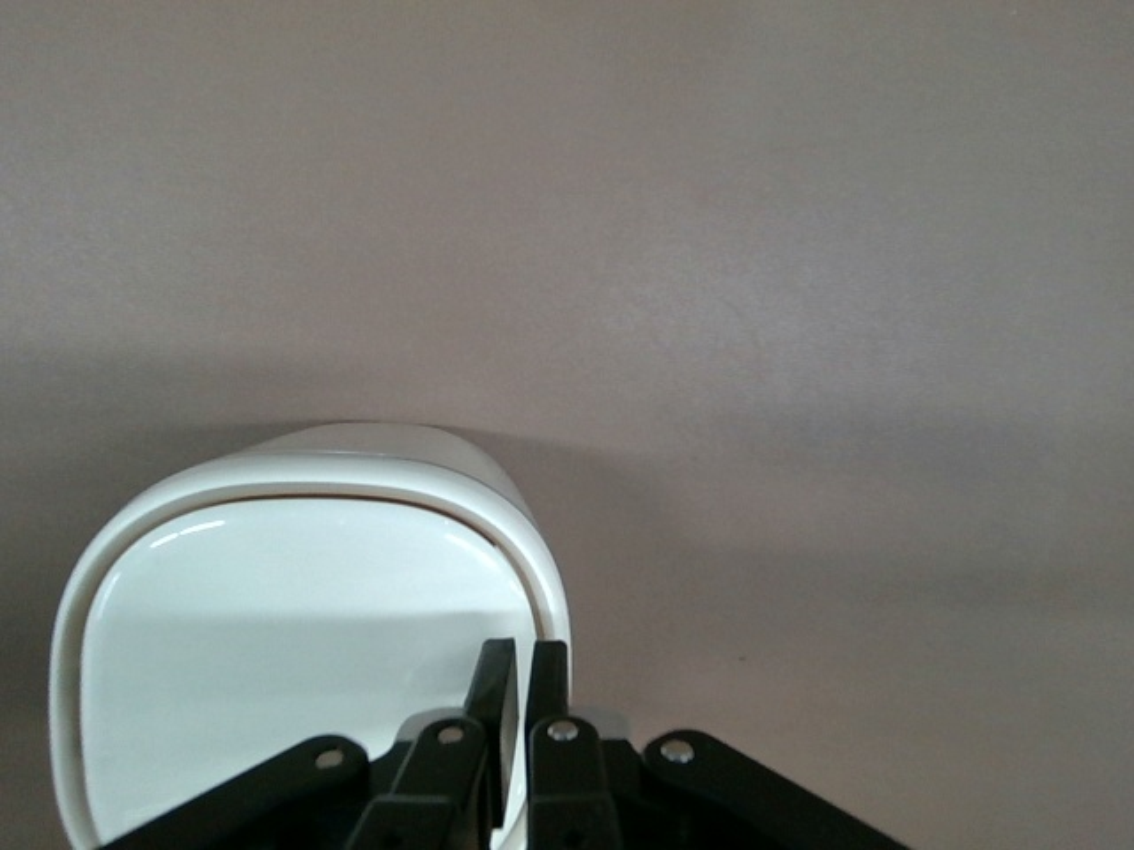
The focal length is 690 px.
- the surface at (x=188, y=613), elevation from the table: 5.3 inches.
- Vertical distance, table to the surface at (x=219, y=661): 5.3 inches.
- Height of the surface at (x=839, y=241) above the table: 0.0 inches.
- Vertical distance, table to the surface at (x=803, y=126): 0.0 inches.
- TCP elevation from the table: 6.3 inches.
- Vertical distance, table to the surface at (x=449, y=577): 5.2 inches.
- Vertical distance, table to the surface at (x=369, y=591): 5.3 inches.
